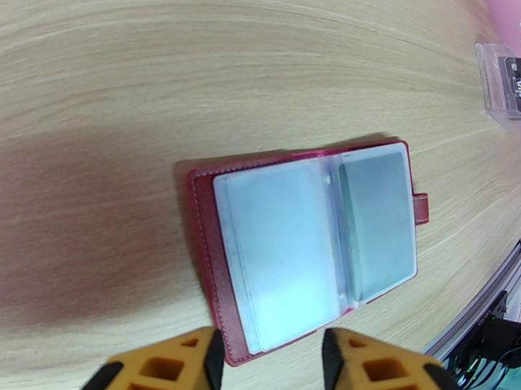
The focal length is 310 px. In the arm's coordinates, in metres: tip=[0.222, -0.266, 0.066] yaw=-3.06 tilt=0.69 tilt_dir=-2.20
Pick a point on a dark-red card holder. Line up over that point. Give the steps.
Dark-red card holder: pixel (308, 248)
Spot straight below the gripper: (219, 296)
Gap right in the image ≈ 0.048 m
Gap up in the image ≈ 0.020 m
Image right, in the arm's axes = (cos(yaw), sin(yaw)) = (cos(-3.06), sin(-3.06)) = (-0.997, -0.082)
Image up, in the arm's axes = (-sin(yaw), cos(yaw)) = (0.082, -0.997)
Move = gap right × image right + gap up × image up = 0.048 × (-0.997, -0.082) + 0.020 × (0.082, -0.997) = (-0.046, -0.024) m
Target = tip + move = (0.222, -0.266) + (-0.046, -0.024) = (0.176, -0.290) m
Length of the move = √((-0.046)² + (-0.024)²) = 0.052 m
Lined up to begin with (within 0.02 m)? 0.052 ≥ 0.02, so no
